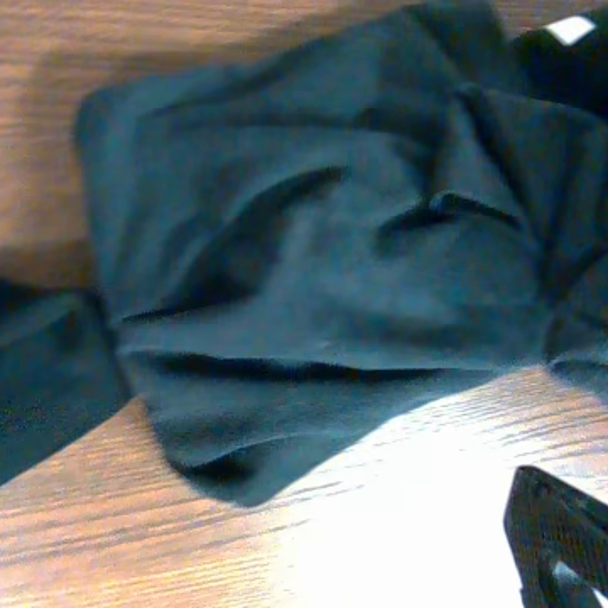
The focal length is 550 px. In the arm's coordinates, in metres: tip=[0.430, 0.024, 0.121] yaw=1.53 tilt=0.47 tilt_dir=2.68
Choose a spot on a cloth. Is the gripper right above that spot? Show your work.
Cloth: at (418, 208)
Going straight down, the gripper lands at: (181, 387)
Error right in the picture ≈ 0.094 m
Error up in the picture ≈ 0.070 m
Picture right, in the arm's axes = (cos(yaw), sin(yaw)) = (cos(1.53), sin(1.53)) = (0.041, 0.999)
Picture up, in the arm's axes = (-sin(yaw), cos(yaw)) = (-0.999, 0.041)
Move = error right * picture right + error up * picture up = 0.094 * (0.041, 0.999) + 0.070 * (-0.999, 0.041) = (-0.066, 0.097) m
New position = tip + move = (0.430, 0.024) + (-0.066, 0.097) = (0.364, 0.121) m
Distance to move = sqrt((-0.066)^2 + 0.097^2) = 0.117 m
Lined up (within 0.02 m)? 0.117 >= 0.02, so no
